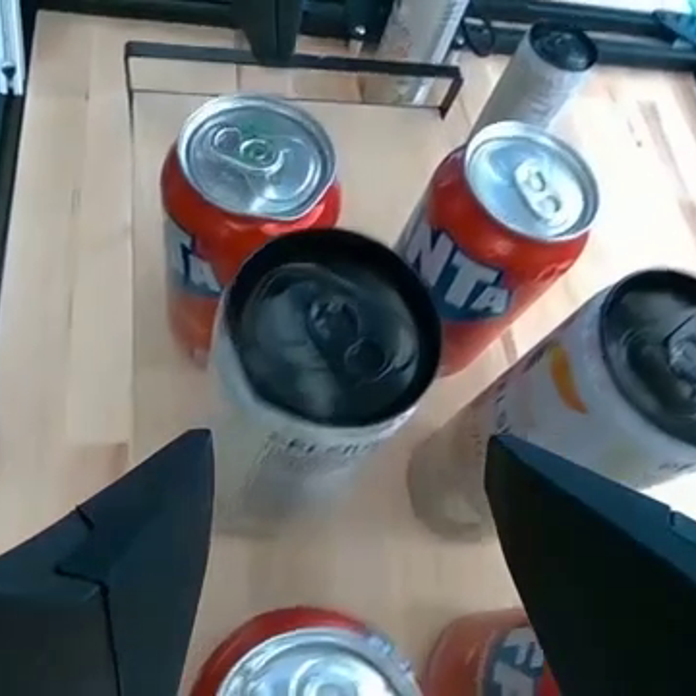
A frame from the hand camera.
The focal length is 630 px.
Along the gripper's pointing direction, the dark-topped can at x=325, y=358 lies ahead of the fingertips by 0.041 m.
